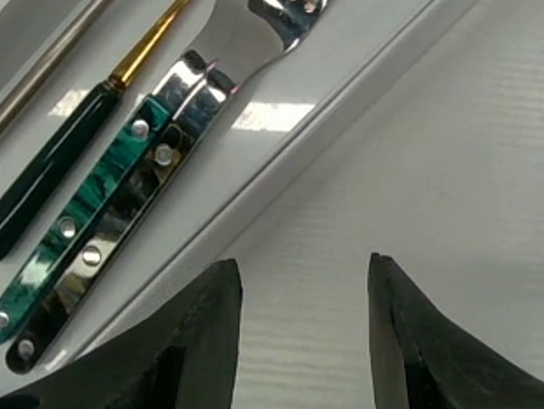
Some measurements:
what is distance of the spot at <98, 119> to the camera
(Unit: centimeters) Somewhere near 25 cm.
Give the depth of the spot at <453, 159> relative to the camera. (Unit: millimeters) Close to 232 mm.
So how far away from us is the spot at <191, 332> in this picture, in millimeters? Roughly 102 mm.
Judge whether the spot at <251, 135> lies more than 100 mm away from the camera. Yes
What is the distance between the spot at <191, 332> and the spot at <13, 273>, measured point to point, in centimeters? ~19 cm
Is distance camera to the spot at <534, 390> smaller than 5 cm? No
